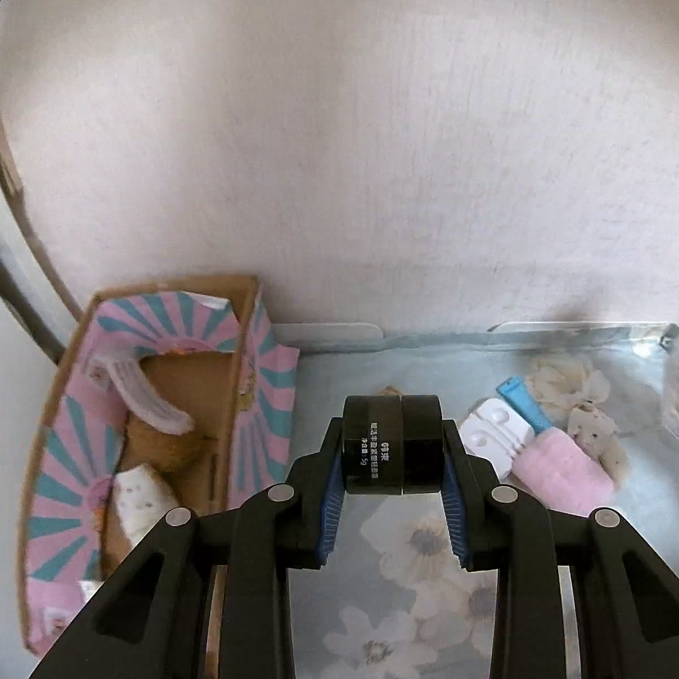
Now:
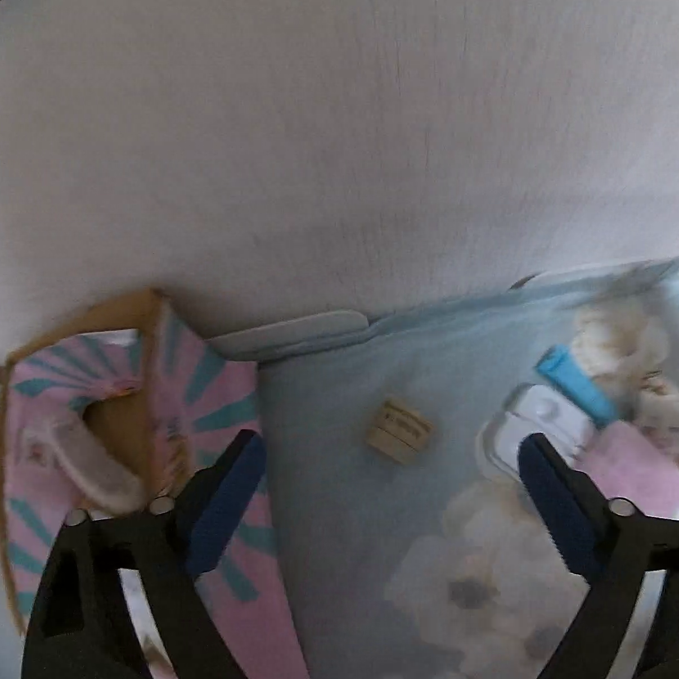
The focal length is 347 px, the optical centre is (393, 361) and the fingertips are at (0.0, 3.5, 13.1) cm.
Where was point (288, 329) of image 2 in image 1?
[328, 329]
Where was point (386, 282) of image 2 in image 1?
[400, 309]
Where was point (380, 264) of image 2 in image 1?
[399, 296]
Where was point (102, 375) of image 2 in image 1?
[177, 331]
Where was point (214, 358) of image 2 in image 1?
[271, 339]
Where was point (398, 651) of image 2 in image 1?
[363, 582]
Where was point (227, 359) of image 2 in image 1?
[279, 343]
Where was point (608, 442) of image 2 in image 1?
[542, 441]
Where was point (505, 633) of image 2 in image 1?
[452, 583]
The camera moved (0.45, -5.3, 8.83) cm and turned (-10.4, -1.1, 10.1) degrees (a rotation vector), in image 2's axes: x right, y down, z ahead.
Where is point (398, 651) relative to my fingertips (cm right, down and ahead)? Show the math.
In image 1: (363, 582)
Lens distortion: too large to triangulate
Estimated depth ≈ 15.6 cm
Right of the camera ≈ 0.3 cm
Down from the camera ≈ 17.7 cm
Offset = (right, down, depth) − fingertips = (0.3, 17.7, 15.6) − (0.0, 3.5, 13.1) = (0.3, 14.2, 2.5) cm
Between the fingers? no
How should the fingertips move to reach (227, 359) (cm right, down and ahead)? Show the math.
In image 1: (279, 343)
Lens distortion: large, but it has little effect on this depth
Without the rotation = (279, 343) rotated by (10.4, 1.1, -10.1) degrees = (277, 299)
Disparity in y = 299 − 359 = -60 px
Pixels from centre = 299 − 361 = -62 px
Depth = (focal length × move down − pixels from centre × move ahead) / disparity = (347 × (-5.3) − (-62) × 8.83) / (-60) = (-1839.1 − (-547.46)) / (-60) = -1291.64 / (-60) = 21.5 cm
Right of the camera ≈ -11.2 cm
Down from the camera ≈ -0.1 cm
Offset = (right, down, depth) − fingertips = (-11.2, -0.1, 21.5) − (0.0, 3.5, 13.1) = (-11.2, -3.6, 8.4) cm
Between the fingers? no
